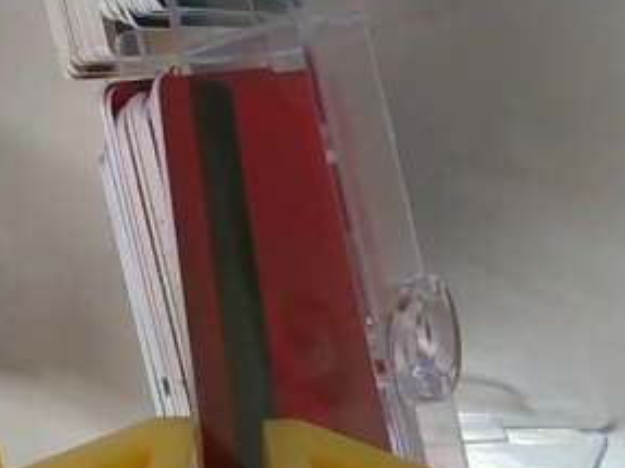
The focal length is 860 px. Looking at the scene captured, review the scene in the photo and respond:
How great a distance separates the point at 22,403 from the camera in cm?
30.4

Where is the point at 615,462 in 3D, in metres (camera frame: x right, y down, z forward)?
(0.067, 0.051, 0.206)

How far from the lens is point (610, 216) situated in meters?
0.19

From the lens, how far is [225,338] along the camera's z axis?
9.5 centimetres

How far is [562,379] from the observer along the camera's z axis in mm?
207

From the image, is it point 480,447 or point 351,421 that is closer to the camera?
point 351,421

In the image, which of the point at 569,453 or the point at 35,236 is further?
the point at 35,236

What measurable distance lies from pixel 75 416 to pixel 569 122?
0.19 metres

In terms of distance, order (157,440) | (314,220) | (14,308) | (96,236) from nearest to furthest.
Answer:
(157,440) < (314,220) < (96,236) < (14,308)

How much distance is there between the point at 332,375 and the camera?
10.8cm

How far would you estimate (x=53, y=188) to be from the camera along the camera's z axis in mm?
272

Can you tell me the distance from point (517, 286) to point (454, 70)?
5.2cm

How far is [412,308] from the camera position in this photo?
0.12m

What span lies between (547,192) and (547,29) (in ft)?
0.12

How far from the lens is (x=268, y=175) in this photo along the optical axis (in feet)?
0.35

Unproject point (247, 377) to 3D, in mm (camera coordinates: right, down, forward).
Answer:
(-7, 15, 95)

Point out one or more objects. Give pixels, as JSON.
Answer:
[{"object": "clear slotted rack", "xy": [417, 334]}]

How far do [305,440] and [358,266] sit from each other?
33 millimetres
